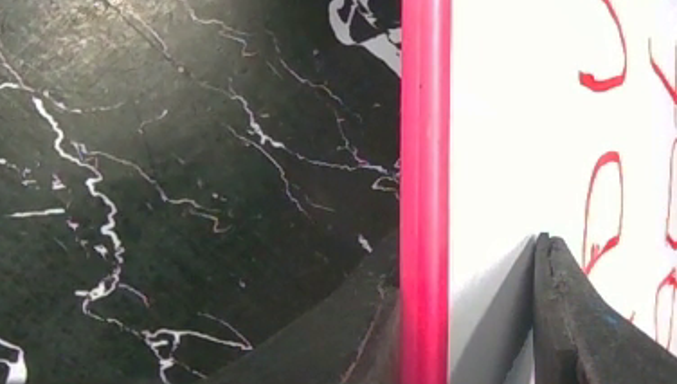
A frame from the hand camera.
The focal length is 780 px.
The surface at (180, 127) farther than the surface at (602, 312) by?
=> 215 mm
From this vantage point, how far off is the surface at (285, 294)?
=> 329 mm
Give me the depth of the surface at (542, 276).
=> 115 mm
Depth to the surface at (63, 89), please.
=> 303 mm
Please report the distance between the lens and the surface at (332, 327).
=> 99 mm
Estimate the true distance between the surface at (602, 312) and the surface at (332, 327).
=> 35 mm
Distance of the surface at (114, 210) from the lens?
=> 312 mm
